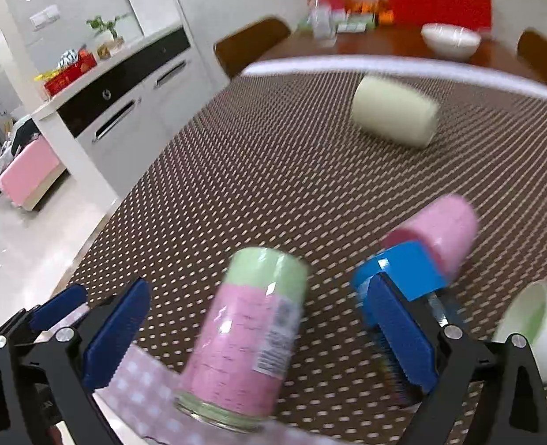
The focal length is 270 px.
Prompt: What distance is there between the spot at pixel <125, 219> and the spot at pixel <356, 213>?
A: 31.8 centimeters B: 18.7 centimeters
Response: A

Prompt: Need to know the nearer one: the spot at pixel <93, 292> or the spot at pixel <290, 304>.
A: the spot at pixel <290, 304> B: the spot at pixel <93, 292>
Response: A

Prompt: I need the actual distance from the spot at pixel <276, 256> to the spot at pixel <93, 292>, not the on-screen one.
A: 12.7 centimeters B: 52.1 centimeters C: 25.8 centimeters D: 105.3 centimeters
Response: C

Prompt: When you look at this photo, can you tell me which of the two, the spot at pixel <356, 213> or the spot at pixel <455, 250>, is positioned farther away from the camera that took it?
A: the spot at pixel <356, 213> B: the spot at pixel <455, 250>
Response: A

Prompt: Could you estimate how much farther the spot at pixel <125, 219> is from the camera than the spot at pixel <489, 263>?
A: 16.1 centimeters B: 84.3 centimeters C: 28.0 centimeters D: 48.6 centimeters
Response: A

